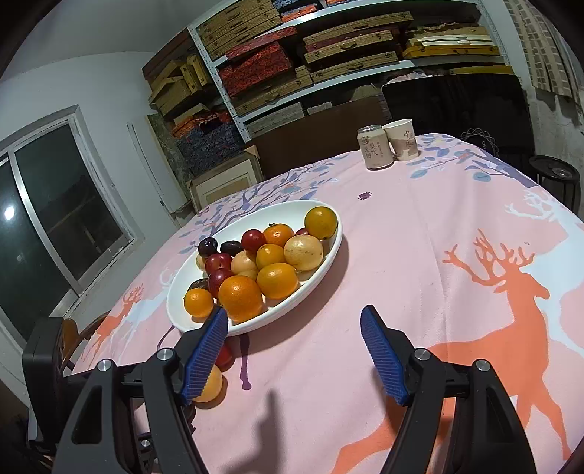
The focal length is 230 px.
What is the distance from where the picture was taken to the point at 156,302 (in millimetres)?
346

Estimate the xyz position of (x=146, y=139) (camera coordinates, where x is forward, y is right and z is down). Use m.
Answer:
(1.355, -1.098, -0.755)

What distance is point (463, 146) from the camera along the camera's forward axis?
0.360 metres

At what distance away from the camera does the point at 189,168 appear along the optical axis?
171.9 cm

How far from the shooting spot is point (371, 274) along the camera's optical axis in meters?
0.215

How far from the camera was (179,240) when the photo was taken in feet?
1.949

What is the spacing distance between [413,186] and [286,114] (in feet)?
4.003

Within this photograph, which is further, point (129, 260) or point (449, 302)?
point (129, 260)

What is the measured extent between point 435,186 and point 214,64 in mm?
1568

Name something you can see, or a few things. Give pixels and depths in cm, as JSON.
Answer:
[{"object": "yellow fruit", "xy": [212, 387], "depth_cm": 14.6}, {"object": "drink can", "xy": [374, 146], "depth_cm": 42.7}, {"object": "paper cup", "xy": [402, 140], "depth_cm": 41.2}, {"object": "white plate", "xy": [323, 270], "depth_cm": 20.2}]

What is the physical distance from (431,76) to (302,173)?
1.014m

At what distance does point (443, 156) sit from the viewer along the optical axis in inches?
14.49

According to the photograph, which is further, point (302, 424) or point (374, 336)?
point (302, 424)

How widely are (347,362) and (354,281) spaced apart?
0.088 m

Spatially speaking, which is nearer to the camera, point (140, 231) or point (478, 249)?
point (478, 249)

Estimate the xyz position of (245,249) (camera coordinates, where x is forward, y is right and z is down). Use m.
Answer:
(0.272, -0.056, 0.014)

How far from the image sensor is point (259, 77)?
108.5 cm

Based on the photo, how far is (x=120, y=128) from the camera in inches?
45.82
